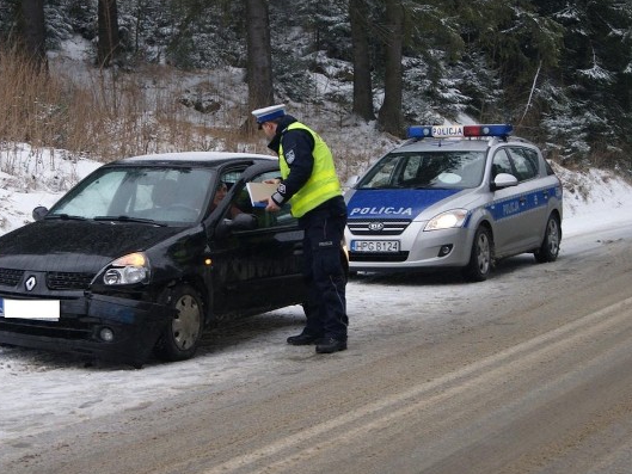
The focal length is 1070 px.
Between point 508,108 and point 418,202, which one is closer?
point 418,202

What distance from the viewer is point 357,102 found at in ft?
83.4

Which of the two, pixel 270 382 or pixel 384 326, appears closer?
pixel 270 382

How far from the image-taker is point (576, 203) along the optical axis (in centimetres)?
2517

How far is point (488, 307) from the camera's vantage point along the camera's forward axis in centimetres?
1109

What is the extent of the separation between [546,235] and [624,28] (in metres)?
16.7

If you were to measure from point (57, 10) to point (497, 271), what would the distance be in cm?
1795

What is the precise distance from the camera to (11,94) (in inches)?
591

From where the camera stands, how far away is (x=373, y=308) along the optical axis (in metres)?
11.1

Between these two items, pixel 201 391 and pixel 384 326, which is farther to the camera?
pixel 384 326

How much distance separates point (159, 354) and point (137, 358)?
0.36 meters

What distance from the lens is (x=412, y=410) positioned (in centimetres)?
673

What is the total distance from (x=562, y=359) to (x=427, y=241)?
457 cm

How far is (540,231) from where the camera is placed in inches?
586

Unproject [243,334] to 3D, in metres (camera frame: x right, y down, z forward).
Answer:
(-0.66, 0.89, 9.65)

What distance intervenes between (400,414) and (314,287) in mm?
2466

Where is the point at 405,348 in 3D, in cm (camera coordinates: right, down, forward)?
(74, 92, 891)

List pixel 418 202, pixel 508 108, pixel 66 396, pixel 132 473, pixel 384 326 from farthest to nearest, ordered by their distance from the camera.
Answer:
pixel 508 108, pixel 418 202, pixel 384 326, pixel 66 396, pixel 132 473

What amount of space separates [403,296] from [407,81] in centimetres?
1596

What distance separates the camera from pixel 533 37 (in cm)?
2653

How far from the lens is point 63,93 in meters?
17.1

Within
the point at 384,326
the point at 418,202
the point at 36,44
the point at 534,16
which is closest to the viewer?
the point at 384,326

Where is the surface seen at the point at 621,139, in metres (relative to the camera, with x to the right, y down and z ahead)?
(8.43, -2.70, 30.17)
